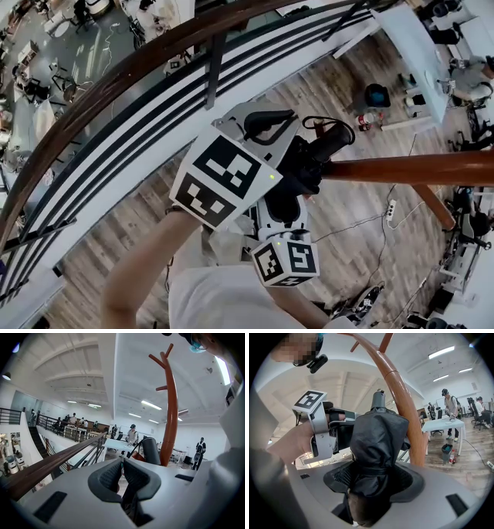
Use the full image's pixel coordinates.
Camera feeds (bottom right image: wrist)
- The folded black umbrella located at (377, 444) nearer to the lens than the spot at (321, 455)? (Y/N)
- Y
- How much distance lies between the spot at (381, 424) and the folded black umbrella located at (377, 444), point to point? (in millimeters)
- My estimate is 28 millimeters.
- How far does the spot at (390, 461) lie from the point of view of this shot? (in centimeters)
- That's 7.8 centimeters.
